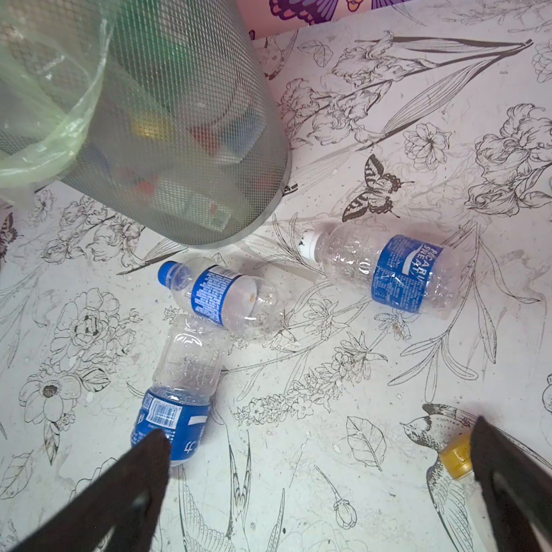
In a list sorted by decreasing x-coordinate, would an object exactly at the image centre come before or after the white-capped bottle seen at (406, 271)? Format: JSON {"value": "after"}
Sorting the image centre and the white-capped bottle seen at (406, 271) by x descending, which comes first, the centre or the object? Format: JSON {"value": "the object"}
